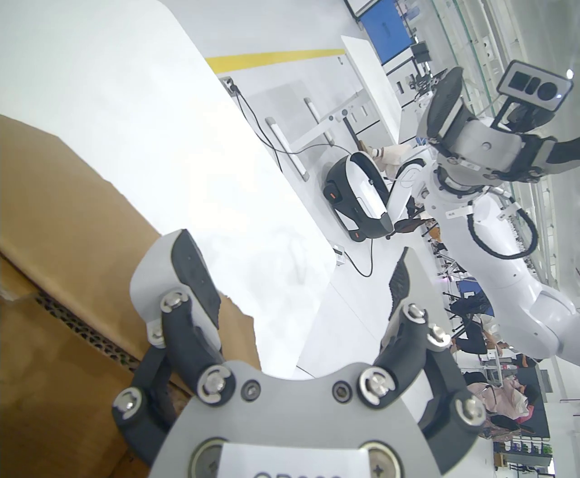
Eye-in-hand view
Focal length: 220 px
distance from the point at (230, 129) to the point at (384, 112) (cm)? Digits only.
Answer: 106.7
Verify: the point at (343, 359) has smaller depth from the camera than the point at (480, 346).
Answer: Yes
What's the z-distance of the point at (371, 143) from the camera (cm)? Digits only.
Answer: 248.3
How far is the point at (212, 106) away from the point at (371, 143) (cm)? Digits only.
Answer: 252.5
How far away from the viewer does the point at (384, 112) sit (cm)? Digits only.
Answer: 112.5
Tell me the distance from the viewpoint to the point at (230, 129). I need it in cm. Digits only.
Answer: 37.4
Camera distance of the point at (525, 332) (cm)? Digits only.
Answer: 31.4
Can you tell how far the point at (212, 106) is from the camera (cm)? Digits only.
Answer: 35.4
